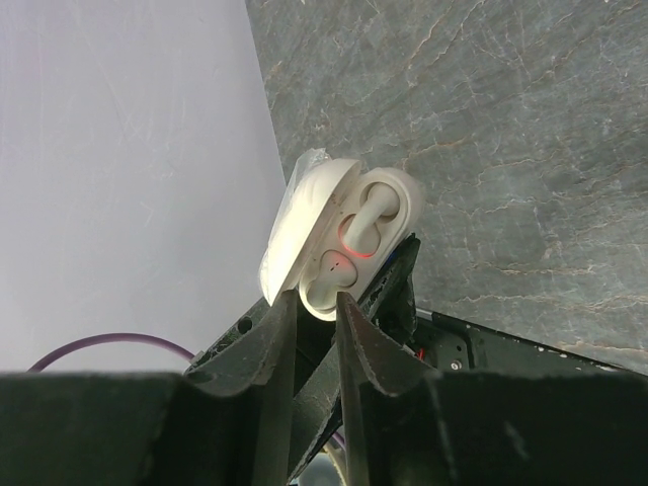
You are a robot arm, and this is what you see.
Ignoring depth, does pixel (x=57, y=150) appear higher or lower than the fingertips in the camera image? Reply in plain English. In the camera image, pixel (x=57, y=150) appears higher than the fingertips.
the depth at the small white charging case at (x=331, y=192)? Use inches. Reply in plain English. I'd estimate 4.9 inches.
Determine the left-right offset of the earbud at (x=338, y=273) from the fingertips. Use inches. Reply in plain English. That's 0.3 inches right.
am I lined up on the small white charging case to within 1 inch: no
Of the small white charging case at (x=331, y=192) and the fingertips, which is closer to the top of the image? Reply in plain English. The small white charging case at (x=331, y=192) is closer to the top edge than the fingertips.
